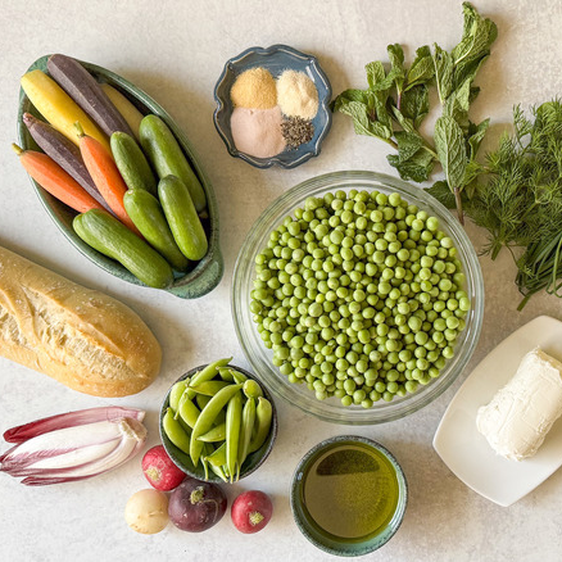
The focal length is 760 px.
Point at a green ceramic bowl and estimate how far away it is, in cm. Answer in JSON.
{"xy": [66, 214], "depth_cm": 54.6}
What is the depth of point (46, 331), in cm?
54.0
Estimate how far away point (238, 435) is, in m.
0.519
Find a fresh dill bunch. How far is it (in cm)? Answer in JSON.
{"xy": [533, 176], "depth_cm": 53.3}
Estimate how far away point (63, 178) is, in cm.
52.9
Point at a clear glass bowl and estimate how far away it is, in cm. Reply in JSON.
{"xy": [302, 389], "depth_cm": 53.7}
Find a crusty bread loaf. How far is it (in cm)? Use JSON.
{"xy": [9, 307], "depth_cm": 54.1}
